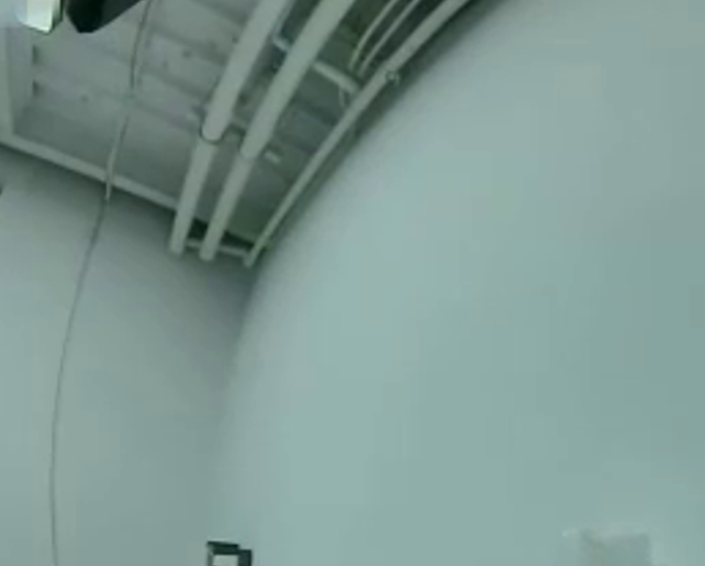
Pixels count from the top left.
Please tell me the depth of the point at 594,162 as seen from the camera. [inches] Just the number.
18
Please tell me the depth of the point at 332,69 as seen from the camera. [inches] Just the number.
58
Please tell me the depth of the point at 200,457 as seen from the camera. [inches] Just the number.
78
